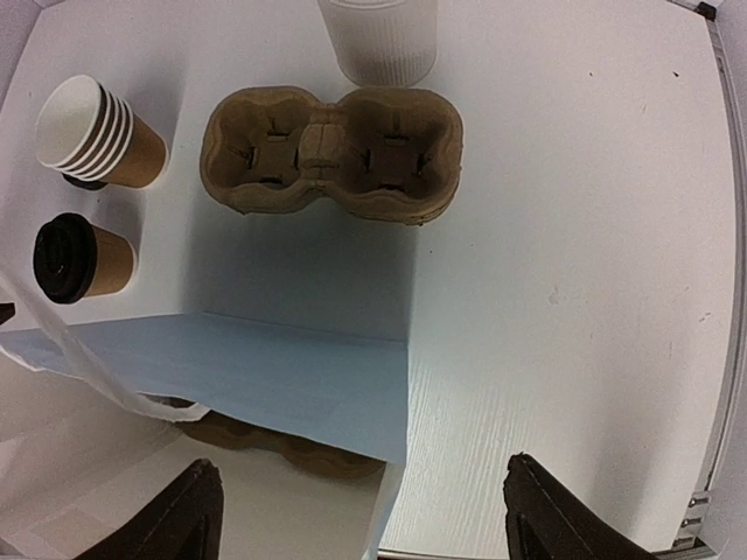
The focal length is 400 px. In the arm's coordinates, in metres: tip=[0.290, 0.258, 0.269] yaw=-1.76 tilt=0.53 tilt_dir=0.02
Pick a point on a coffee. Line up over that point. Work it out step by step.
Coffee: pixel (76, 258)
Going straight down, the gripper lands at: (399, 354)
Gap right in the image ~ -0.283 m
Gap up in the image ~ 0.087 m
Image right, in the arm's axes = (cos(yaw), sin(yaw)) = (cos(-1.76), sin(-1.76)) = (-0.188, -0.982)
Image up, in the arm's axes = (-sin(yaw), cos(yaw)) = (0.982, -0.188)
Move = gap right * image right + gap up * image up = -0.283 * (-0.188, -0.982) + 0.087 * (0.982, -0.188) = (0.139, 0.262) m
Goal = tip + move = (0.290, 0.258) + (0.139, 0.262) = (0.429, 0.520) m
Length of the move = sqrt(0.139**2 + 0.262**2) = 0.297 m
Lined up before the move (within 0.02 m)? 0.297 >= 0.02, so no
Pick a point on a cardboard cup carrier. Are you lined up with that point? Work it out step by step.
Cardboard cup carrier: pixel (334, 154)
Going straight down, the gripper lands at: (399, 354)
Gap right in the image ~ -0.044 m
Gap up in the image ~ 0.161 m
Image right, in the arm's axes = (cos(yaw), sin(yaw)) = (cos(-1.76), sin(-1.76)) = (-0.188, -0.982)
Image up, in the arm's axes = (-sin(yaw), cos(yaw)) = (0.982, -0.188)
Move = gap right * image right + gap up * image up = -0.044 * (-0.188, -0.982) + 0.161 * (0.982, -0.188) = (0.166, 0.013) m
Goal = tip + move = (0.290, 0.258) + (0.166, 0.013) = (0.456, 0.271) m
Length of the move = sqrt(0.166**2 + 0.013**2) = 0.167 m
Lined up (within 0.02 m)? 0.167 >= 0.02, so no
